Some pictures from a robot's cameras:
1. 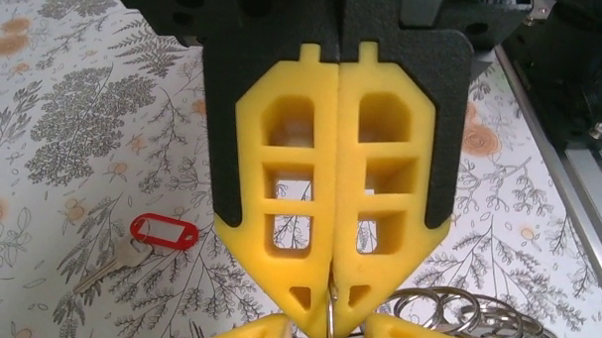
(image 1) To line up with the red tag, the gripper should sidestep left.
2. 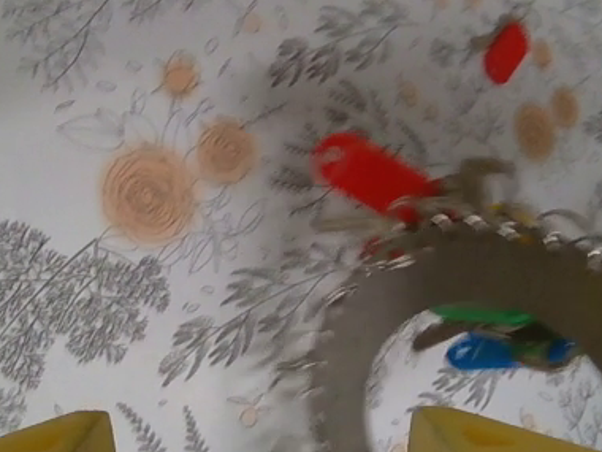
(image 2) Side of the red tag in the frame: right.
